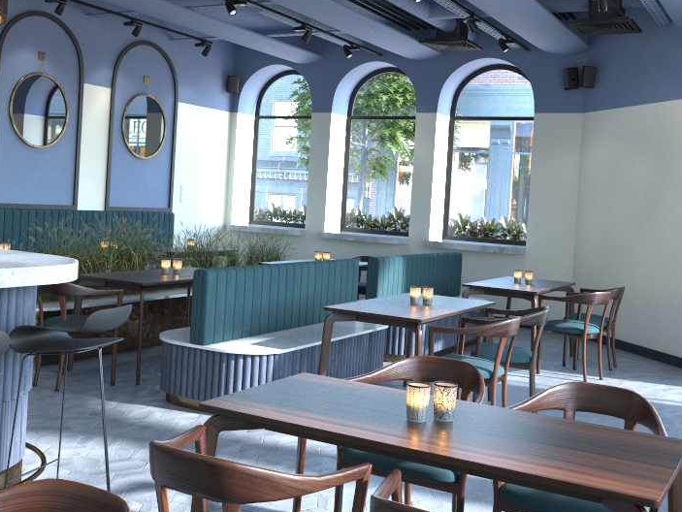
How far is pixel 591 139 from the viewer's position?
1025cm

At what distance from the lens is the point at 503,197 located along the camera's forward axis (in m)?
11.5

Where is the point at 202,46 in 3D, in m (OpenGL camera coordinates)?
(-1.83, 2.78, -11.21)

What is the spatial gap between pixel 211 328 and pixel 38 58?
17.5ft

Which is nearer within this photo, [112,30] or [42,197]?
[42,197]

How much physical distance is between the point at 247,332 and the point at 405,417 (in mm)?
3323

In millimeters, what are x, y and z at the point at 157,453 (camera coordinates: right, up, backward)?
(-483, -519, -2279)

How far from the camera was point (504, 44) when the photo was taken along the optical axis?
9.86 m

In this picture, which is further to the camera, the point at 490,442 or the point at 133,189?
the point at 133,189

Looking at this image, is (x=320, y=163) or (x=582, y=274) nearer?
(x=582, y=274)

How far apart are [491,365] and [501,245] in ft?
18.3

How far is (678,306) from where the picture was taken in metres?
8.73

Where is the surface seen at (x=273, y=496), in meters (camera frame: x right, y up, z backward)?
(-0.17, -0.61, -2.22)

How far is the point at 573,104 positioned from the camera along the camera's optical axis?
10484 millimetres

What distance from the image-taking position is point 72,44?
32.6 feet

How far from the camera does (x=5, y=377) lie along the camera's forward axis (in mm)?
3833

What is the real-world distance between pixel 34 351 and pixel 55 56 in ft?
23.2

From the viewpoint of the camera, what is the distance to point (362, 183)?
1242 cm

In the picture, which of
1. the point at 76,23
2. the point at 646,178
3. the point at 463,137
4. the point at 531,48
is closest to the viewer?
the point at 646,178

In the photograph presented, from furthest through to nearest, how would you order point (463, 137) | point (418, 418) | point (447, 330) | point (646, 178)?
1. point (463, 137)
2. point (646, 178)
3. point (447, 330)
4. point (418, 418)

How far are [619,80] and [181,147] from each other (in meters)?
5.81

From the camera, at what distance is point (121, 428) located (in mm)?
5230

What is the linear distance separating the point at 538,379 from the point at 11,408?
4916mm
